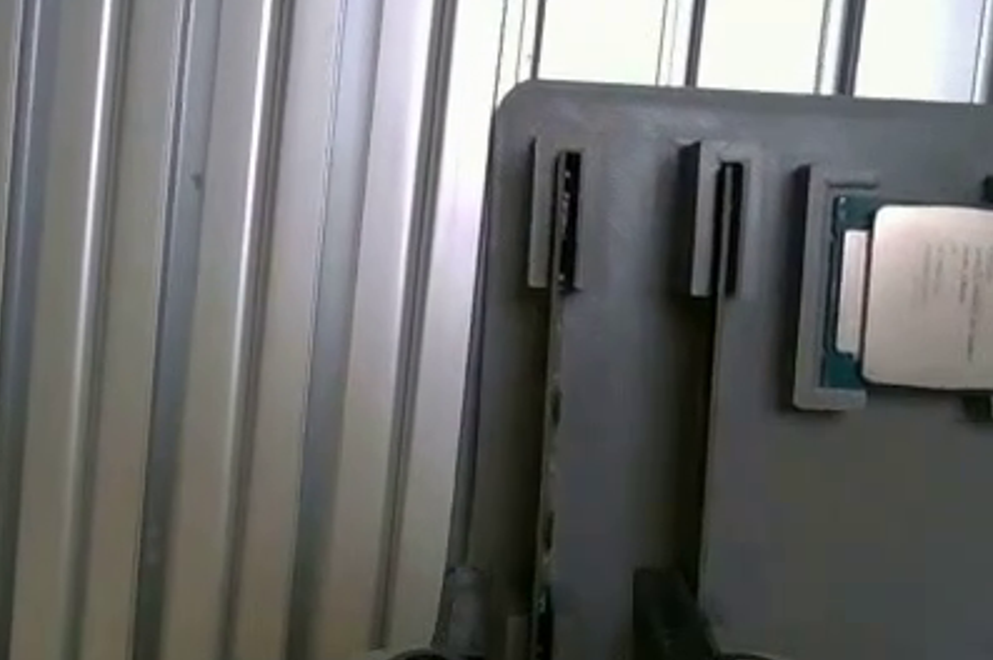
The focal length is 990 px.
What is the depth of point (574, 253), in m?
0.221
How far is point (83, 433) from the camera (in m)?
0.253
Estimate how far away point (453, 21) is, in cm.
24.8
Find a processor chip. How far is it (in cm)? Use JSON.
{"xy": [949, 308], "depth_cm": 22.8}
